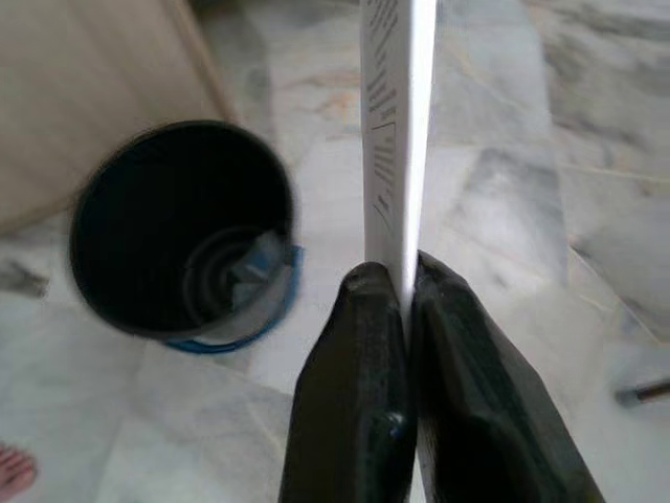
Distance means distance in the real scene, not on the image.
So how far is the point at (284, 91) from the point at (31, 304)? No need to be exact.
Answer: 665 mm
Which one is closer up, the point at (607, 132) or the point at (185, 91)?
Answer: the point at (185, 91)
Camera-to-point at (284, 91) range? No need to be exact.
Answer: 902 mm
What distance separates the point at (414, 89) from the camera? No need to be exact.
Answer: 69 mm
